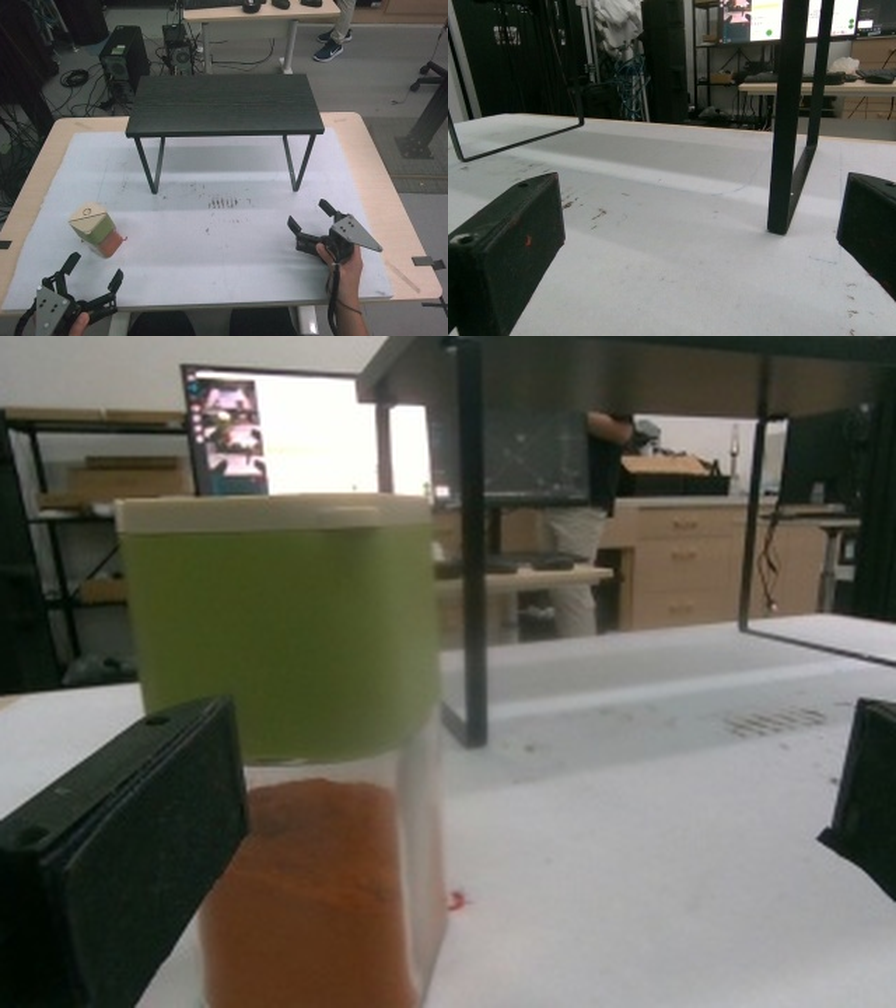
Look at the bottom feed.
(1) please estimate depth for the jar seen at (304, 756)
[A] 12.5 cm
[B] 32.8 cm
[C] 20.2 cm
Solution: [A]
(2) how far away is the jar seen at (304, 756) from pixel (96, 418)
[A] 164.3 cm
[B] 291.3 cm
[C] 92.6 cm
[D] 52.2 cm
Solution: [B]
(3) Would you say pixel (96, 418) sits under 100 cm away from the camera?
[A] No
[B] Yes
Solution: [A]
